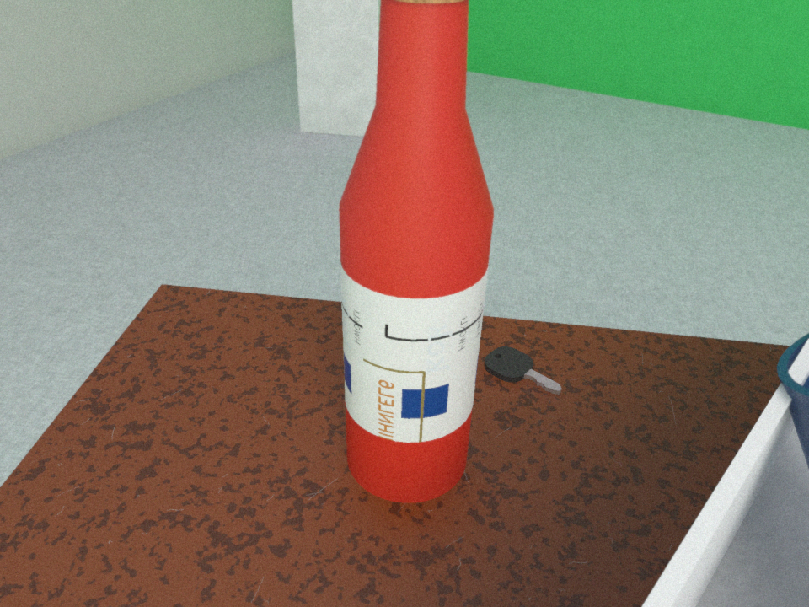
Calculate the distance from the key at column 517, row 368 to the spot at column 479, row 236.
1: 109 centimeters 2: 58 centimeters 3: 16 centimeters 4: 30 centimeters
3
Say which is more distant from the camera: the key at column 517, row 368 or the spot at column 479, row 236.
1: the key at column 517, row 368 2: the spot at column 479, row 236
1
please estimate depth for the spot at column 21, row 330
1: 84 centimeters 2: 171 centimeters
2
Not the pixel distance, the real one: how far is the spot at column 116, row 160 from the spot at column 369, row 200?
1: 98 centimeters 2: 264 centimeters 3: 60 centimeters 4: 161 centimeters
2
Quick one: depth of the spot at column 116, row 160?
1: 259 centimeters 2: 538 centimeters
1
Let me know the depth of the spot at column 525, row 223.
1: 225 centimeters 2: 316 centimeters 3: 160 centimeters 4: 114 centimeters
1
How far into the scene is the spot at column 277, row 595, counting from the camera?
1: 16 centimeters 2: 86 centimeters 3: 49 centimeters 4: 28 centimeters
4
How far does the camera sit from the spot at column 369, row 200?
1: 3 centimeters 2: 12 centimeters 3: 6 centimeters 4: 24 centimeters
4
